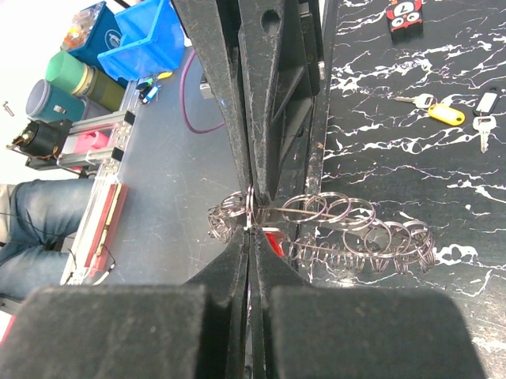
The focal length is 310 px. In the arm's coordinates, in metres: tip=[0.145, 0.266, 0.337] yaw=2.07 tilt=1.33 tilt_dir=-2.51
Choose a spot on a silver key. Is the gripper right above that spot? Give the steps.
Silver key: at (482, 124)
Going straight down, the gripper lands at: (364, 299)
Error right in the picture: about 0.185 m
Error up in the picture: about 0.214 m
Picture right, in the arm's axes = (cos(yaw), sin(yaw)) = (cos(2.07), sin(2.07)) = (-0.479, 0.878)
Picture up, in the arm's axes = (-sin(yaw), cos(yaw)) = (-0.878, -0.479)
Move = error right * picture right + error up * picture up = 0.185 * (-0.479, 0.878) + 0.214 * (-0.878, -0.479) = (-0.277, 0.060) m
Goal = tip + move = (0.145, 0.266) + (-0.277, 0.060) = (-0.132, 0.326) m
Length of the move = sqrt((-0.277)^2 + 0.060^2) = 0.283 m
Lined up (within 0.02 m)? 0.283 >= 0.02, so no
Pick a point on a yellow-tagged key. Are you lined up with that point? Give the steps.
Yellow-tagged key: at (439, 112)
Going straight down, the gripper lands at: (364, 299)
Error right in the picture: about 0.142 m
Error up in the picture: about 0.248 m
Picture right, in the arm's axes = (cos(yaw), sin(yaw)) = (cos(2.07), sin(2.07)) = (-0.479, 0.878)
Picture up, in the arm's axes = (-sin(yaw), cos(yaw)) = (-0.878, -0.479)
Move = error right * picture right + error up * picture up = 0.142 * (-0.479, 0.878) + 0.248 * (-0.878, -0.479) = (-0.286, 0.006) m
Goal = tip + move = (0.145, 0.266) + (-0.286, 0.006) = (-0.141, 0.272) m
Length of the move = sqrt((-0.286)^2 + 0.006^2) = 0.286 m
Lined up (within 0.02 m)? 0.286 >= 0.02, so no
